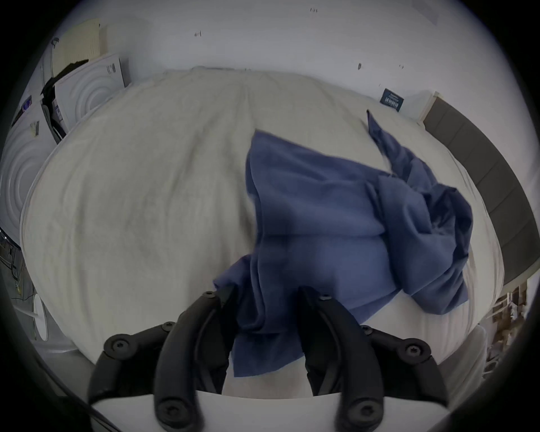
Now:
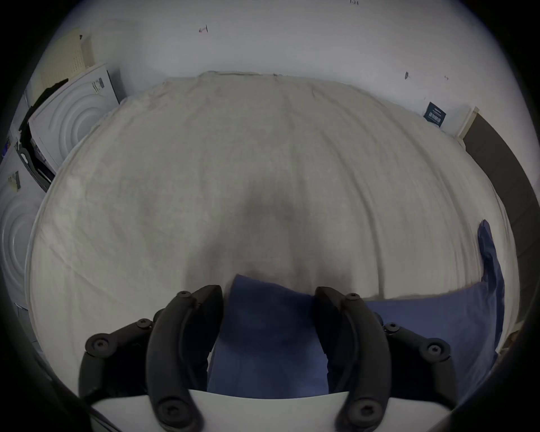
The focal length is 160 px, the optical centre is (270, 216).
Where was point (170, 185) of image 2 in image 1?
[166, 101]
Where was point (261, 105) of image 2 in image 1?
[221, 80]
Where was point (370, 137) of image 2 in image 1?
[281, 88]
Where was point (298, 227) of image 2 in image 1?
[211, 102]
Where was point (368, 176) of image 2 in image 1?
[259, 94]
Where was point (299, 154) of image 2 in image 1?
[226, 90]
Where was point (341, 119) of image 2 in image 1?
[266, 83]
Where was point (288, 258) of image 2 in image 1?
[203, 107]
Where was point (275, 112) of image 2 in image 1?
[226, 81]
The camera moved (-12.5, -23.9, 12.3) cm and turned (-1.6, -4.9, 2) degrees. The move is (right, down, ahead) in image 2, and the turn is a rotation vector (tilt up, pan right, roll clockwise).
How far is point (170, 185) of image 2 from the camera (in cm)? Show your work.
In image 1: (166, 101)
Lens distortion: too large to triangulate
Estimated depth ~ 15.0 cm
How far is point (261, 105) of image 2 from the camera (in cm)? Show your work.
In image 1: (221, 80)
Lens distortion: too large to triangulate
Estimated depth ~ 25.4 cm
